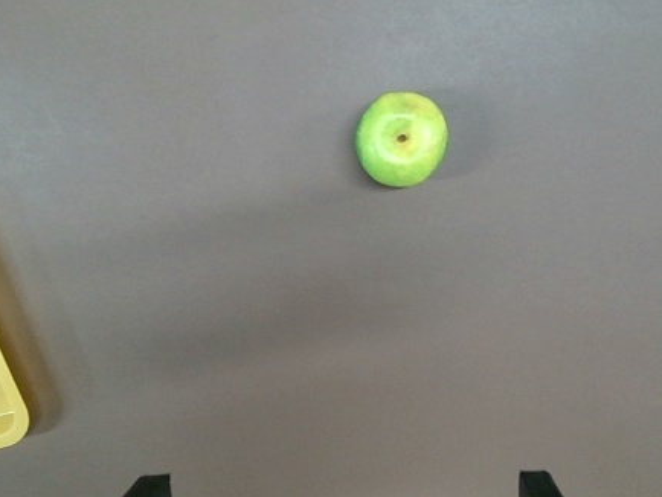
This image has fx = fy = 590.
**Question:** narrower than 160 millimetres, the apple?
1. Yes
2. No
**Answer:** 1

